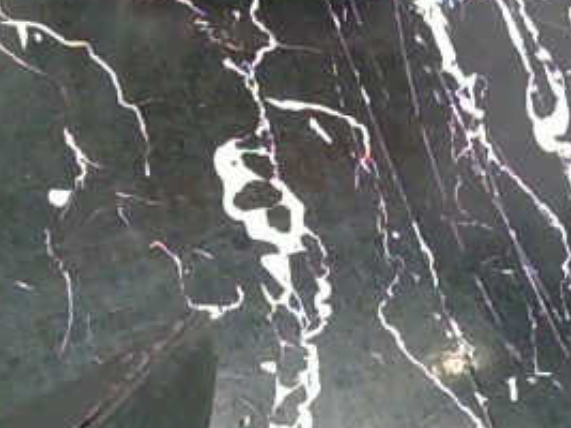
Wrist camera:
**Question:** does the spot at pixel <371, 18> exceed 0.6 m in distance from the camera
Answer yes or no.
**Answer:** No.

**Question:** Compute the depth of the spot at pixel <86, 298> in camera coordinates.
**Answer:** Close to 0.26 m.

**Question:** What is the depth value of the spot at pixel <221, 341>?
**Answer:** Estimated at 0.27 m.

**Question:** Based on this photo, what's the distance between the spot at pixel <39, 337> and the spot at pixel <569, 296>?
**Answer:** Roughly 0.18 m in a straight line.

